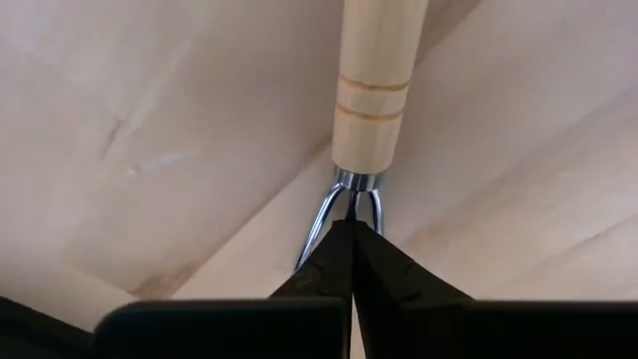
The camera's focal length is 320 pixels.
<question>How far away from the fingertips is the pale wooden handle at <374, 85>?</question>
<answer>2.1 in</answer>
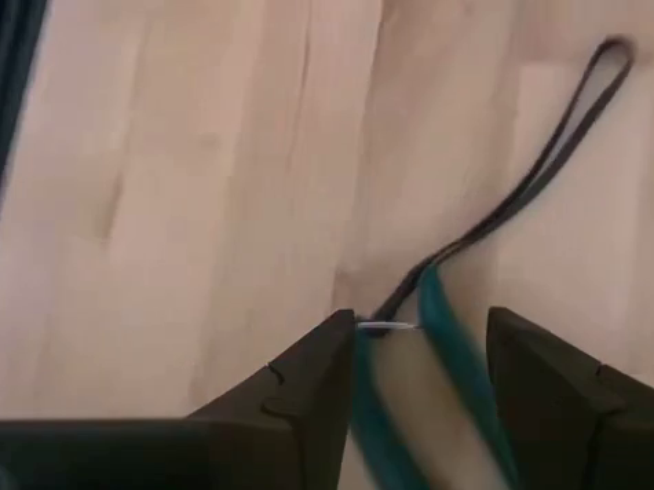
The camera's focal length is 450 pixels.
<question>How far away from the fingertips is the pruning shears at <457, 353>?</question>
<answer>1.2 in</answer>
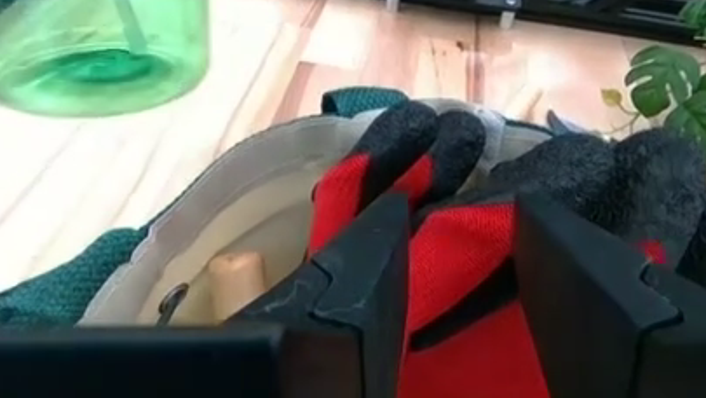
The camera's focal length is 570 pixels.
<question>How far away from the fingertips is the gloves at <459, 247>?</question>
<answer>0.4 in</answer>
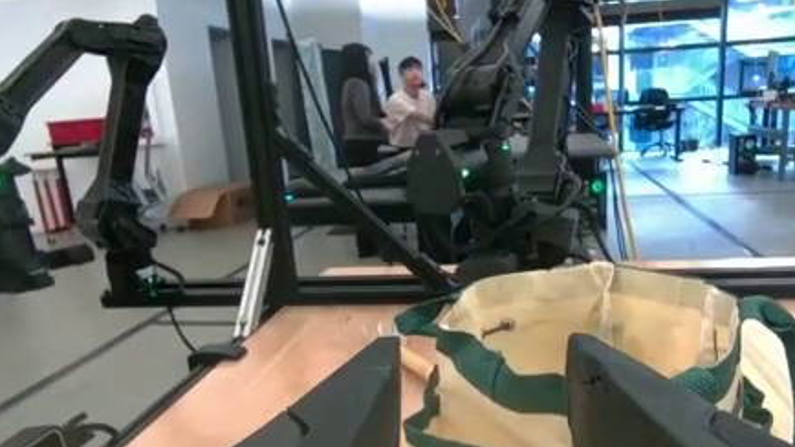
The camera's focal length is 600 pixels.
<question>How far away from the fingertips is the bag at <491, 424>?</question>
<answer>6.1 in</answer>
